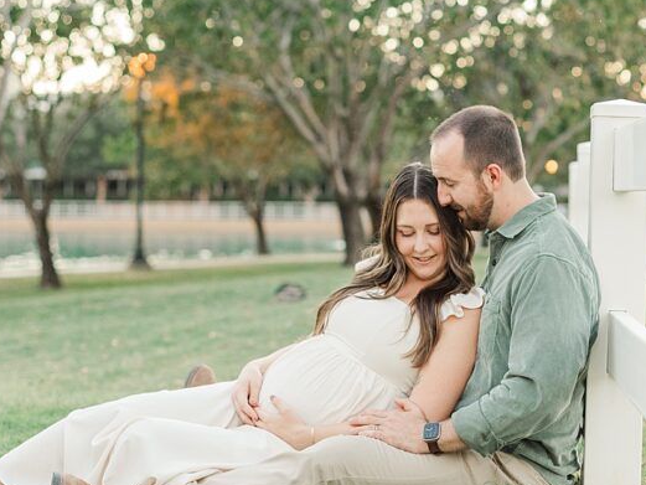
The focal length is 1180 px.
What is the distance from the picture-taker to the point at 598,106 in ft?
13.0

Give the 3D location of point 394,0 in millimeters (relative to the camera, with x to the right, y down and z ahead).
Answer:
(1036, -3486, 16864)

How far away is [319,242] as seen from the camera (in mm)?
48634

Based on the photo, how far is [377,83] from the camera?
20.8m

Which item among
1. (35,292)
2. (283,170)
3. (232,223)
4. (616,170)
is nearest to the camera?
(616,170)

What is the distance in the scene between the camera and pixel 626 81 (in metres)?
21.8

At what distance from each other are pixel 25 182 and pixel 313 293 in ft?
33.4

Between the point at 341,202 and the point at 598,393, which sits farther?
the point at 341,202

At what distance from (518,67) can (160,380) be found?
14410mm

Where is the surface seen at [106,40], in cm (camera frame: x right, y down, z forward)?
(-362, -338, 1984)

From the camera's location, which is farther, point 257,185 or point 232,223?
point 232,223

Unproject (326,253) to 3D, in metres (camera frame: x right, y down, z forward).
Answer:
(0.11, 0.32, 34.42)

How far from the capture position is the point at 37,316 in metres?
14.0

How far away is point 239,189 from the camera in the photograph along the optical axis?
43.3 m

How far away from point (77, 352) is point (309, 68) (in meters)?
12.3

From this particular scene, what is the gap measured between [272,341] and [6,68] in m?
6.79

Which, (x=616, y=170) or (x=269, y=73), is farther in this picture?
(x=269, y=73)

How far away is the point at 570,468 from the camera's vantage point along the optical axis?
4.18 meters

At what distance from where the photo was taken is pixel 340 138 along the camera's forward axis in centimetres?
2089

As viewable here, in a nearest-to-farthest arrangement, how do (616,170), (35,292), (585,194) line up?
1. (616,170)
2. (585,194)
3. (35,292)

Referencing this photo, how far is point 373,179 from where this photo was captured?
21424 millimetres

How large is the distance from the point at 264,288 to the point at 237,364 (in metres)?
6.36

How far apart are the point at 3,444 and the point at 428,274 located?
2.40 meters
